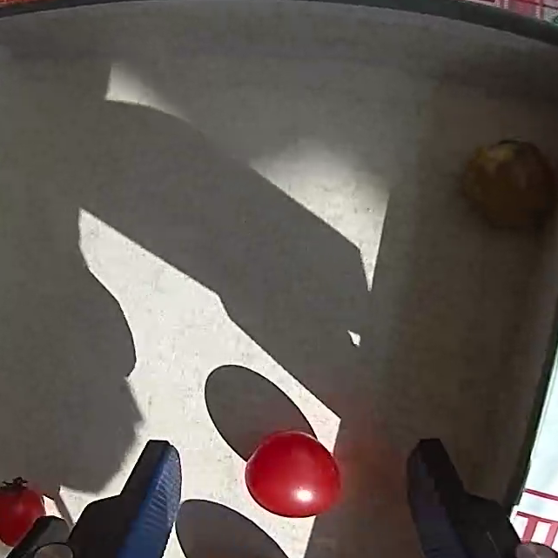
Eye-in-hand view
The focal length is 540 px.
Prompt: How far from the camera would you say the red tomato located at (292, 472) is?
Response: Around 129 mm.

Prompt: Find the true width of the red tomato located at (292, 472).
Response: 24 mm wide.

